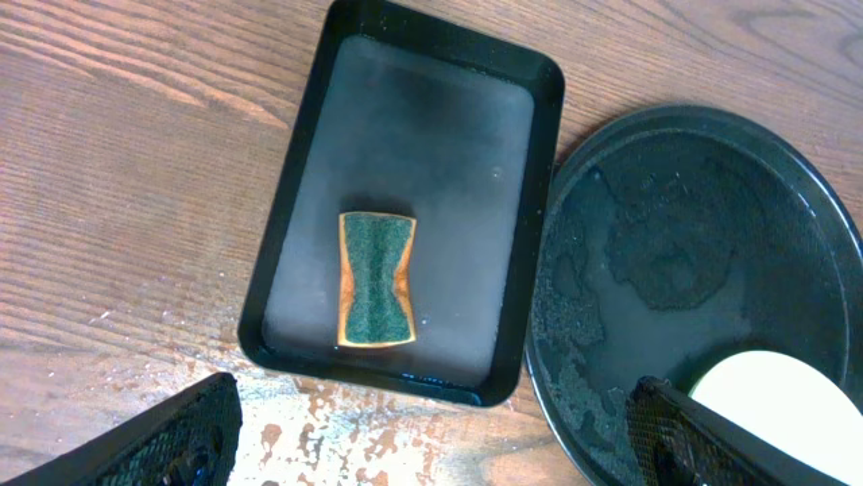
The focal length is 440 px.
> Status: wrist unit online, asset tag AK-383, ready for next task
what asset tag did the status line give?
AK-383
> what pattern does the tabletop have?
wood grain lines
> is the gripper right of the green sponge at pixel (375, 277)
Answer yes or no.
yes
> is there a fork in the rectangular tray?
no, no fork there
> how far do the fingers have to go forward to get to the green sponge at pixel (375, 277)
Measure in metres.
0.190 meters
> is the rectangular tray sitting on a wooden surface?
Yes, the tray is on a wooden surface.
